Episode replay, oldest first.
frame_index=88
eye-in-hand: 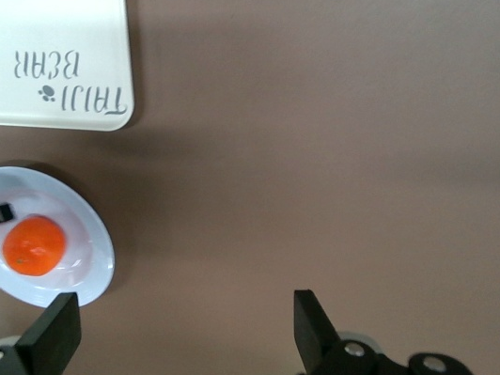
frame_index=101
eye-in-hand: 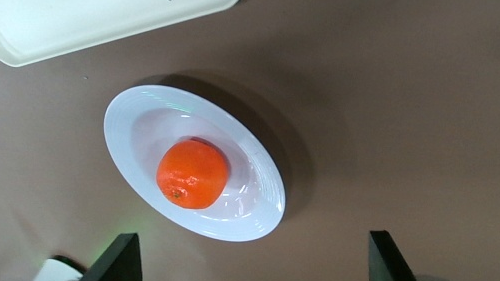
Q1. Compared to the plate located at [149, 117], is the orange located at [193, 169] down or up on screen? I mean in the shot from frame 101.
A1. down

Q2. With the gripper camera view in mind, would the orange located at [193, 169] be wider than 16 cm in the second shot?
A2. nope

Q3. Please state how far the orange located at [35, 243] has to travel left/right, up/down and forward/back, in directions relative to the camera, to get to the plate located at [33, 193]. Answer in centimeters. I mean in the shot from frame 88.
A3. 0.7 cm left / 6.1 cm up / 1.1 cm forward

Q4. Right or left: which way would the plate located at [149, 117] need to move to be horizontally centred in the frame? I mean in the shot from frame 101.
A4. right

